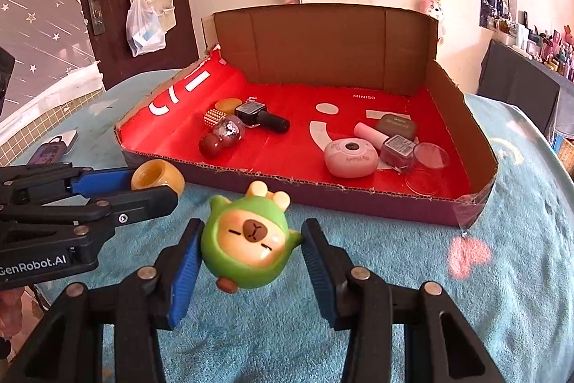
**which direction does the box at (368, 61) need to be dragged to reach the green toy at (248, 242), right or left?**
left

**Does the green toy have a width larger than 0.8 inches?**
Yes.

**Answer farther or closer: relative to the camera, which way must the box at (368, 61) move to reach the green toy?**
closer

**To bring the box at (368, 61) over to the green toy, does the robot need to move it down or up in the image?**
down

